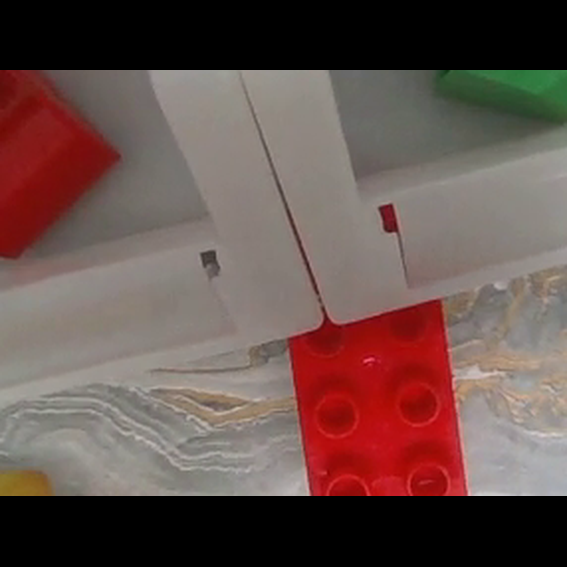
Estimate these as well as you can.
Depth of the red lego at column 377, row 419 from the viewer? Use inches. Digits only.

6.1

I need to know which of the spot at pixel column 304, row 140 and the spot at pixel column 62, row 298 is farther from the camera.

spot at pixel column 62, row 298

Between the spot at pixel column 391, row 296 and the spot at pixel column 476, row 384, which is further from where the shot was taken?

spot at pixel column 476, row 384

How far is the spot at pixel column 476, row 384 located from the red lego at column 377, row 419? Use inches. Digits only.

1.2

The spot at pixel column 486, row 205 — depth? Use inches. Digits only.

5.0

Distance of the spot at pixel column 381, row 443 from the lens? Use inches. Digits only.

6.1

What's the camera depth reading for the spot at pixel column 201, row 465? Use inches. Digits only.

7.1

